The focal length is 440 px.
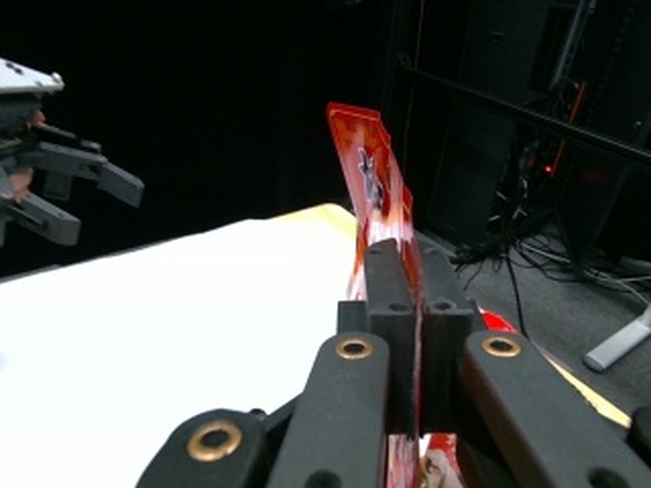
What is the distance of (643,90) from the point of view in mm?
1358

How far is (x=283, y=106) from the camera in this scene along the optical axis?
1.463 metres

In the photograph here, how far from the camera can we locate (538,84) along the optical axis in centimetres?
182.4

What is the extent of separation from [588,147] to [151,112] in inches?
45.14

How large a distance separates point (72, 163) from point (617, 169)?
164.0cm

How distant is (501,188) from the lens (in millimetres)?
1804

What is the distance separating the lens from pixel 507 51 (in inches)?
55.45

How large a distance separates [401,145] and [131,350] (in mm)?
1344

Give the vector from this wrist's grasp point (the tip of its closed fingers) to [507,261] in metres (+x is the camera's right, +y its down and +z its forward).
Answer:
(0.770, 0.068, 1.737)

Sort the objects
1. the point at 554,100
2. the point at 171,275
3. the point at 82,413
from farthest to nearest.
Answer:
the point at 554,100, the point at 171,275, the point at 82,413

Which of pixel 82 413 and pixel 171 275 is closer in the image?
pixel 82 413

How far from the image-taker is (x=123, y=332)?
1.691 ft

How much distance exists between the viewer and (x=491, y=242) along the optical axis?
1.819 m

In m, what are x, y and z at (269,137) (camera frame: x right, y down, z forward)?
(-0.181, -0.356, 1.492)

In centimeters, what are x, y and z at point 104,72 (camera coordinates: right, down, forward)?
(-54.2, -42.6, 114.0)

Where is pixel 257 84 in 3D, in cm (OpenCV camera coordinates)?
(-20.4, -49.0, 137.4)

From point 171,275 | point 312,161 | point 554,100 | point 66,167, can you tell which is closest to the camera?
point 66,167

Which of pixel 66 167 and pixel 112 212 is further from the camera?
pixel 112 212

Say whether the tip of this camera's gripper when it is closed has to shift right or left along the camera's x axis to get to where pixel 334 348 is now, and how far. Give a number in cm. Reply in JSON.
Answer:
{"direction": "left", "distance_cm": 1.7}

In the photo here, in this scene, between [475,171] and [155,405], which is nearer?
[155,405]

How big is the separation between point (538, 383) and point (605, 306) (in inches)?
77.39

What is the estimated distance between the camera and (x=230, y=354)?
497 millimetres

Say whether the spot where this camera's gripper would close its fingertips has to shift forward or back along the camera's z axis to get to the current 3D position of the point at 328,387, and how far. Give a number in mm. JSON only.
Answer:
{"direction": "back", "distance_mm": 50}

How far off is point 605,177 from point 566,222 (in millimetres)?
408

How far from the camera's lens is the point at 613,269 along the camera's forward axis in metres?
1.853

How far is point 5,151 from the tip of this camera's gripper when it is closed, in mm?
366

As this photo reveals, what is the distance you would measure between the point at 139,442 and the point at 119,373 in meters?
0.088
